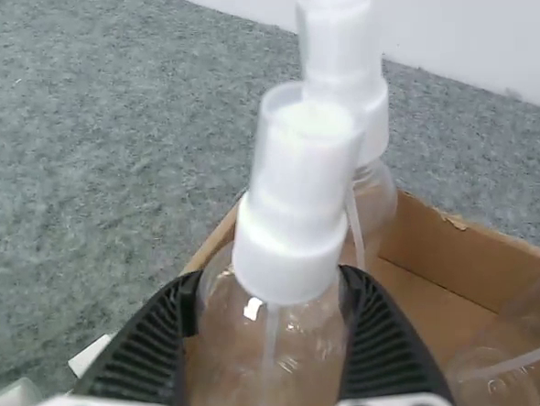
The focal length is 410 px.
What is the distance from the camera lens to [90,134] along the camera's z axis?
1.134ft

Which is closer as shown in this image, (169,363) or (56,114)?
(169,363)

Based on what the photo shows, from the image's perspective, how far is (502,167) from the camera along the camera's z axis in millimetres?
351

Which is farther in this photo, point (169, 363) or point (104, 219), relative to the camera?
point (104, 219)

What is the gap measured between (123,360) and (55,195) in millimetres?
258

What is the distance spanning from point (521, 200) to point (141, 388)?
0.342 metres

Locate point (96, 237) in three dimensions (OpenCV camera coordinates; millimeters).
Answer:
(-120, 24, 293)

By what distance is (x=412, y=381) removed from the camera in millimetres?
82

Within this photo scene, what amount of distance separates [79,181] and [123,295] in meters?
0.103

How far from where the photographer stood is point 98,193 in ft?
1.027

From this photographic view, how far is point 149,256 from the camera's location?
287 mm

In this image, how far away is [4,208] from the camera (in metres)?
0.304

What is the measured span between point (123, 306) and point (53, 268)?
5.6cm

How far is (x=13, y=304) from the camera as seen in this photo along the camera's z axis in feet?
0.871

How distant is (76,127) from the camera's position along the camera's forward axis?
1.146 feet

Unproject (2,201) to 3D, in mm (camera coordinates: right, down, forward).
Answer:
(-193, -1, 307)

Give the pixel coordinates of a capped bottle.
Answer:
[293, 198]
